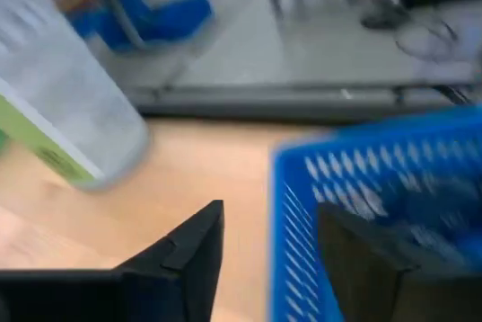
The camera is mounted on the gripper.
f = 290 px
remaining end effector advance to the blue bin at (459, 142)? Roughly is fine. 0.06 meters
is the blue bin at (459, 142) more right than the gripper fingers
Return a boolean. True
